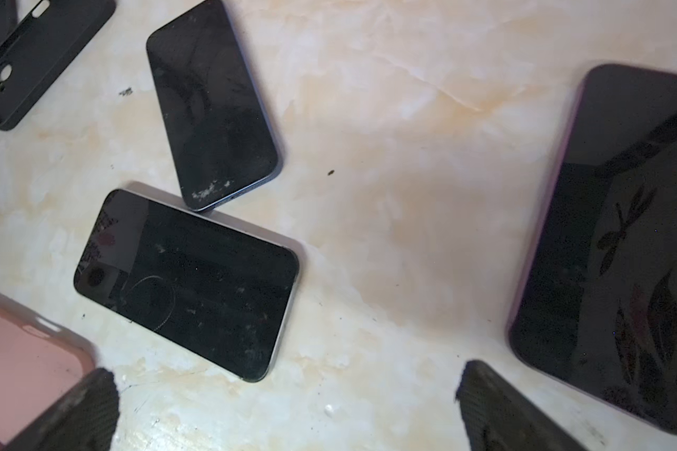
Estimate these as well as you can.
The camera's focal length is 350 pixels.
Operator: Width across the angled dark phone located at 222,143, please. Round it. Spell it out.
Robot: seven centimetres
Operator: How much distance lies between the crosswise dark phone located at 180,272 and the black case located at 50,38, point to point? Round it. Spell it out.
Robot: twenty-five centimetres
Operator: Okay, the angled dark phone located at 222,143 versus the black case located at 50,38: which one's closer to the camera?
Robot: the angled dark phone
